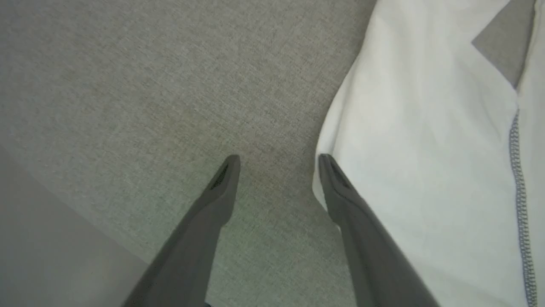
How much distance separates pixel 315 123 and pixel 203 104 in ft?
0.251

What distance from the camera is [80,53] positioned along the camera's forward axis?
144 millimetres

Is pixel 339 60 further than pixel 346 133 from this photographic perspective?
Yes

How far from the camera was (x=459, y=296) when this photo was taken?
0.129 metres

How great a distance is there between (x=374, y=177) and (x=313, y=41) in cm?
10.3

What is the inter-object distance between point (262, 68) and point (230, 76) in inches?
0.90

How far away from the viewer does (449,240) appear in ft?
0.409

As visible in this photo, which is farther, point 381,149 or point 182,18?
point 182,18

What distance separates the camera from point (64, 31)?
146 millimetres

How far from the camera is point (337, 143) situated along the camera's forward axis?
0.130m

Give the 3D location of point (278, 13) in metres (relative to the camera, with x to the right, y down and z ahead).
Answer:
(0.005, -0.097, 0.153)

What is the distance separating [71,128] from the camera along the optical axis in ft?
0.456

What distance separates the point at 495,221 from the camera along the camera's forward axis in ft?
0.419

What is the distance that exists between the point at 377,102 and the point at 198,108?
0.117m

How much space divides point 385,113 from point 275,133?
72 millimetres

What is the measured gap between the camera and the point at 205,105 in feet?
0.459

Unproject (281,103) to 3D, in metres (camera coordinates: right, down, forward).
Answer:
(0.007, -0.029, 0.143)

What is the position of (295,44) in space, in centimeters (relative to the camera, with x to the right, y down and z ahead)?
(1.7, -7.2, 14.9)

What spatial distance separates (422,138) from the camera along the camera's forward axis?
0.131 m
